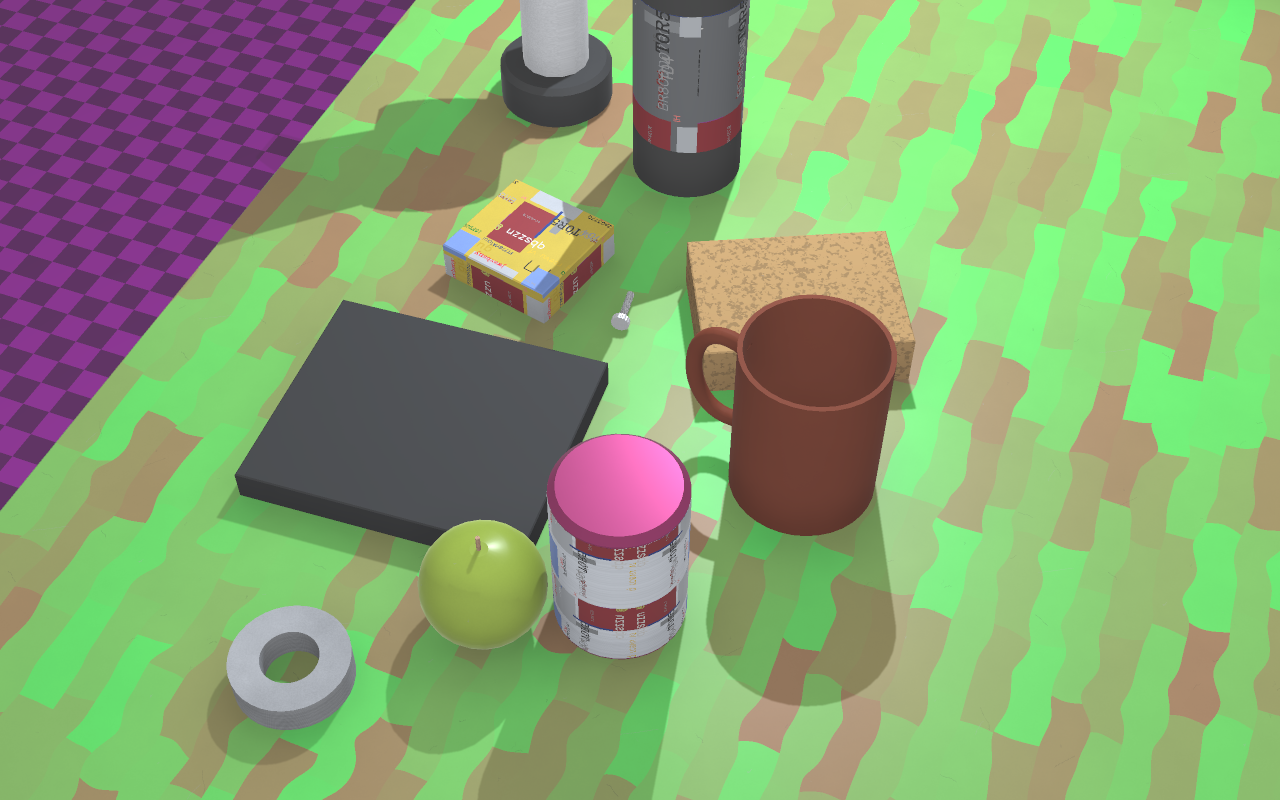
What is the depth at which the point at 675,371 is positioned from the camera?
103.4cm

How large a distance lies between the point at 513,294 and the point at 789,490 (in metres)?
0.247

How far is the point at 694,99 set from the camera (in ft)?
3.537

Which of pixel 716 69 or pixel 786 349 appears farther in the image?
pixel 716 69

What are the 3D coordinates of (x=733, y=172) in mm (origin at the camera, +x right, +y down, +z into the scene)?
(65, -159, 1149)

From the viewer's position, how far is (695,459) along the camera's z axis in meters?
0.987

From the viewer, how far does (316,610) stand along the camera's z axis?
2.925 feet

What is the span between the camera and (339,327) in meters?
1.030

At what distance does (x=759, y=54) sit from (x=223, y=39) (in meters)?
1.408

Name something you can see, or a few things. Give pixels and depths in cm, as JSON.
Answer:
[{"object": "can", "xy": [619, 544], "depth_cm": 81.2}, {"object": "mug", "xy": [798, 444], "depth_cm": 88.9}]

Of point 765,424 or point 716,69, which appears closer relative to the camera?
point 765,424

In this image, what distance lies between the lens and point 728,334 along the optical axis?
0.923m

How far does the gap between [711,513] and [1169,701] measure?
0.272 meters

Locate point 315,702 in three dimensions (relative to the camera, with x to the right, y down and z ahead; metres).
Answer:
(-0.169, 0.157, 0.854)

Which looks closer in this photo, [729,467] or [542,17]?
[729,467]

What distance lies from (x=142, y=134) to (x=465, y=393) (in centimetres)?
147.0

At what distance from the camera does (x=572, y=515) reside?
82.1cm

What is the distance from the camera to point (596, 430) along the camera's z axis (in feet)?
3.286
